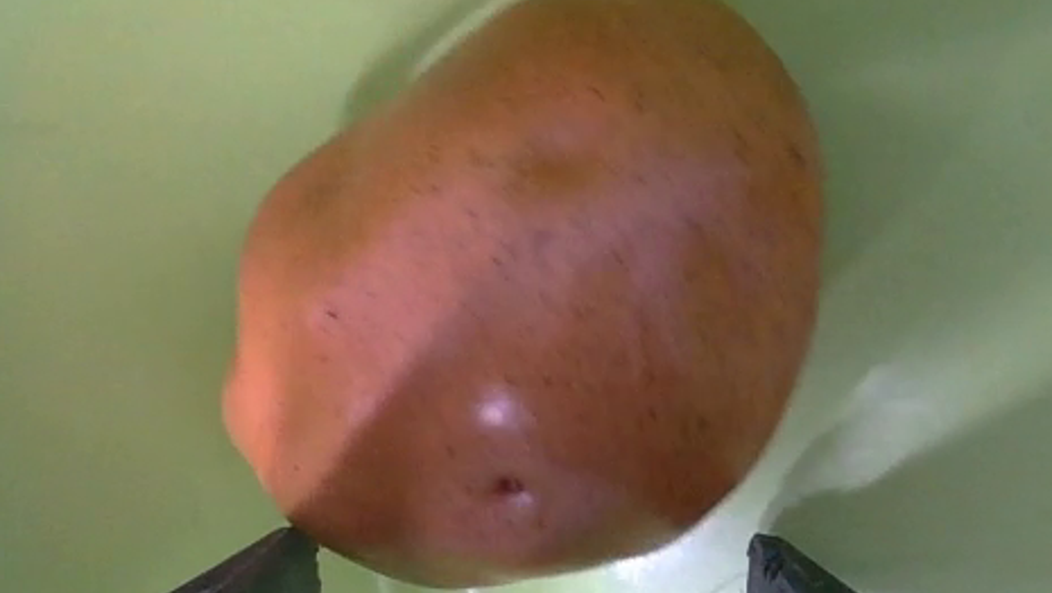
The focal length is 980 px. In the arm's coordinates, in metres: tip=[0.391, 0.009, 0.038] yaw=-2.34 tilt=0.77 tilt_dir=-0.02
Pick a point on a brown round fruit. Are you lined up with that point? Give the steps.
Brown round fruit: at (530, 254)
Going straight down, the gripper lands at: (594, 509)
Error right in the image ~ 0.019 m (measured in the arm's xy plane; from this camera angle, the point appears left of the landing spot)
Error up in the image ~ 0.051 m
Image right, in the arm's axes = (cos(yaw), sin(yaw)) = (cos(-2.34), sin(-2.34)) = (-0.696, -0.718)
Image up, in the arm's axes = (-sin(yaw), cos(yaw)) = (0.718, -0.696)
Move = error right * image right + error up * image up = 0.019 * (-0.696, -0.718) + 0.051 * (0.718, -0.696) = (0.023, -0.049) m
New position = tip + move = (0.391, 0.009) + (0.023, -0.049) = (0.414, -0.040) m
Distance to move = sqrt(0.023**2 + (-0.049)**2) = 0.054 m
Lined up (within 0.02 m)? 0.054 >= 0.02, so no
